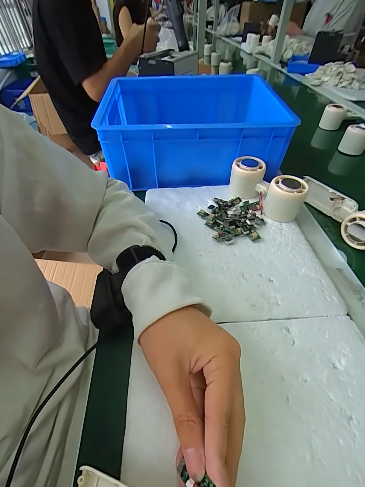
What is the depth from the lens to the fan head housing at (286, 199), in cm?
36.3
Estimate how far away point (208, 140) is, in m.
0.41
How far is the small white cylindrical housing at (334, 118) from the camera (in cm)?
66.8
